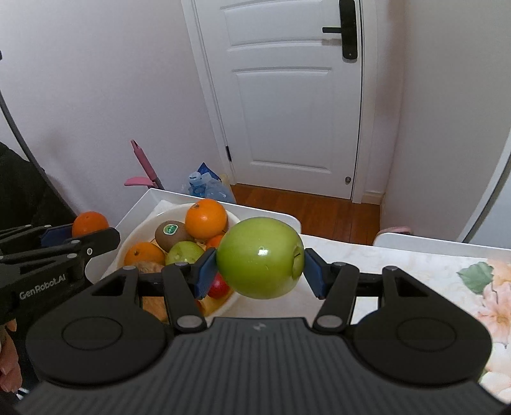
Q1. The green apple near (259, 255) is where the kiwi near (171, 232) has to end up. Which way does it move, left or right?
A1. right

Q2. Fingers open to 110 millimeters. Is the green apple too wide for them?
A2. No.

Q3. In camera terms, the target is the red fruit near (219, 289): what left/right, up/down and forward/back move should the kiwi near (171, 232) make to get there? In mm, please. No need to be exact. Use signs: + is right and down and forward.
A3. (+73, +57, -49)

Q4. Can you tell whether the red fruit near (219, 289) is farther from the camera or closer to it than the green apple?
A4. farther

